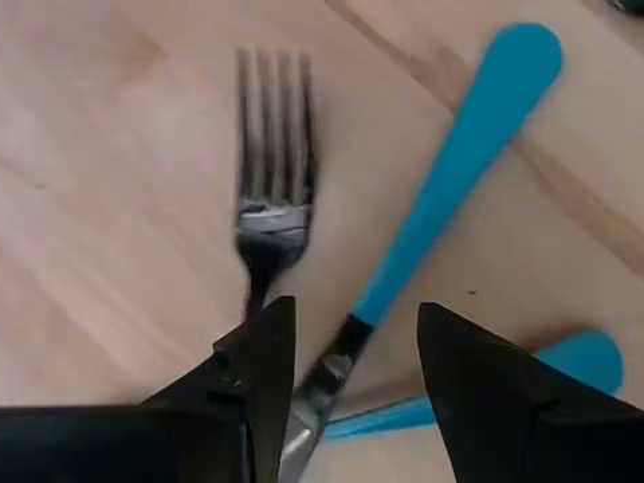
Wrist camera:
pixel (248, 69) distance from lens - 14 centimeters
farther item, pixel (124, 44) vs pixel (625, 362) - pixel (124, 44)
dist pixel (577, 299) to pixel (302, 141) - 10 centimeters
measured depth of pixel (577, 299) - 13 centimeters
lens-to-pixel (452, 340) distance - 8 centimeters
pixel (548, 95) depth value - 13 centimeters
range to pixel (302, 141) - 14 centimeters
